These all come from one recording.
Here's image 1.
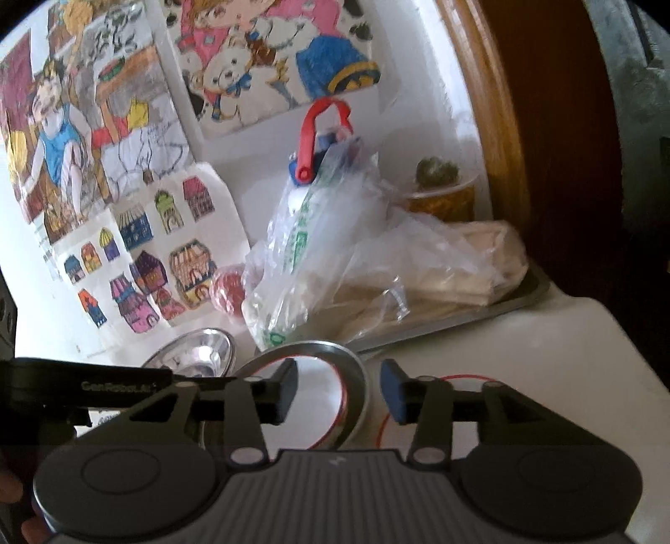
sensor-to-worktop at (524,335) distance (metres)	0.224
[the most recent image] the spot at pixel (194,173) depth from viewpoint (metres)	0.383
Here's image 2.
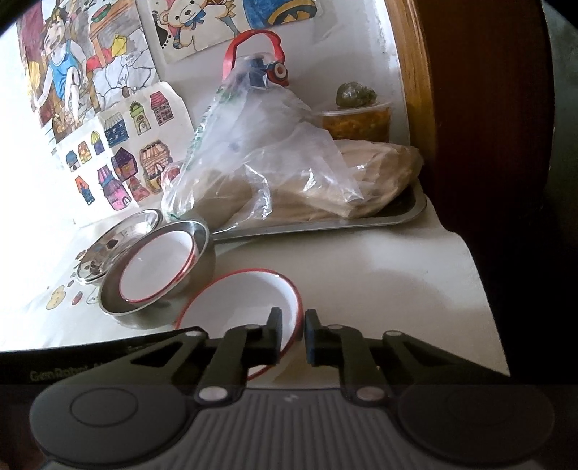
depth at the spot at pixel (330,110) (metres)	0.317
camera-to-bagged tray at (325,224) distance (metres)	0.249
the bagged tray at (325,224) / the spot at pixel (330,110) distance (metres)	0.177
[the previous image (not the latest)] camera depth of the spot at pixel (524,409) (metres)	0.069
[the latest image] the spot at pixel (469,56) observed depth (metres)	0.197
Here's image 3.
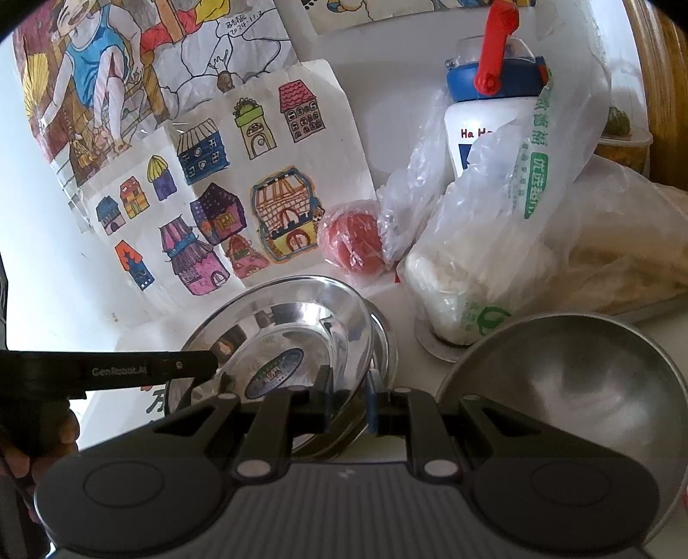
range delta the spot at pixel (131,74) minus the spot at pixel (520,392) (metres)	0.102
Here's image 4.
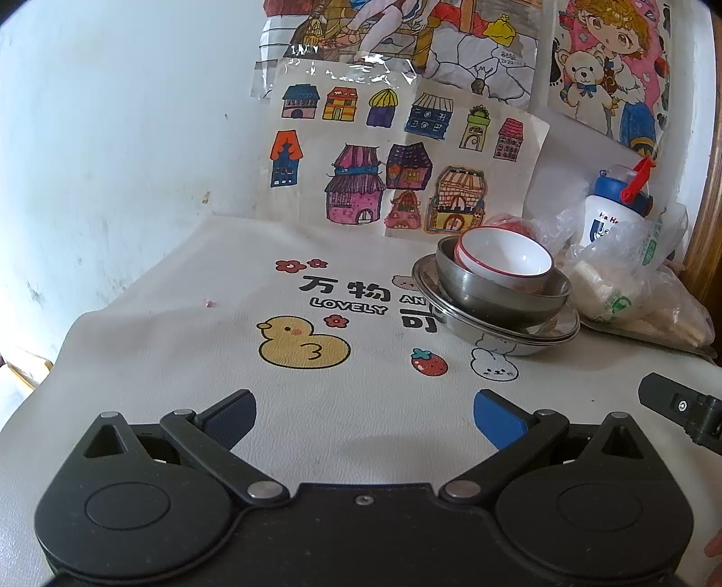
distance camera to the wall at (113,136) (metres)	0.382
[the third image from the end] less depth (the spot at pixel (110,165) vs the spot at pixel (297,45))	spot at pixel (297,45)
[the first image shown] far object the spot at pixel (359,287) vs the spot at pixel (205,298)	spot at pixel (205,298)
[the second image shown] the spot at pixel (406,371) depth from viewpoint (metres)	0.063
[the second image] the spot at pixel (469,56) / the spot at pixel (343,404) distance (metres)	0.358
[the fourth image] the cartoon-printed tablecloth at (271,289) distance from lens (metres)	0.305
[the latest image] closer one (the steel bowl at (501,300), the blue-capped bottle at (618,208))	steel bowl
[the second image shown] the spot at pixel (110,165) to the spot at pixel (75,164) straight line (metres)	0.128
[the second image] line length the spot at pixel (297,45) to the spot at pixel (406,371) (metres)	0.441
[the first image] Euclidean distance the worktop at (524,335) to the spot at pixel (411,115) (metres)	0.340
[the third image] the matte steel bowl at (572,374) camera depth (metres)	0.122
